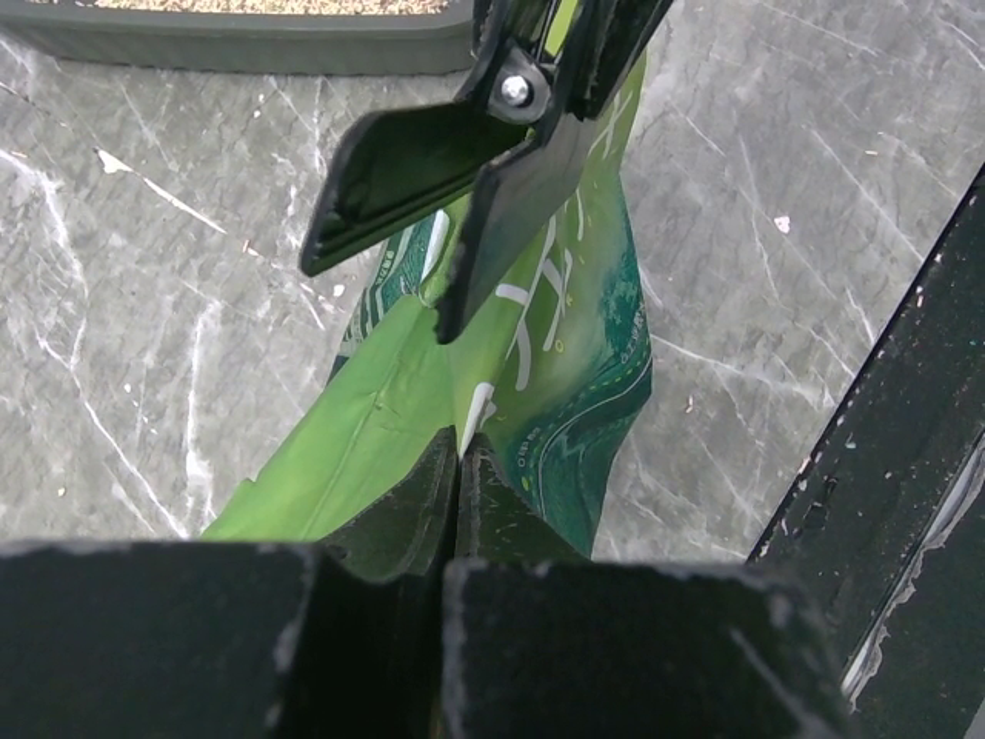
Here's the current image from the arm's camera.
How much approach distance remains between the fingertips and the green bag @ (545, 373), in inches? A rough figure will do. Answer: 1 in
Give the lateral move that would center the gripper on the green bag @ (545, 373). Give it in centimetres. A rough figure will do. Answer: right by 2 cm
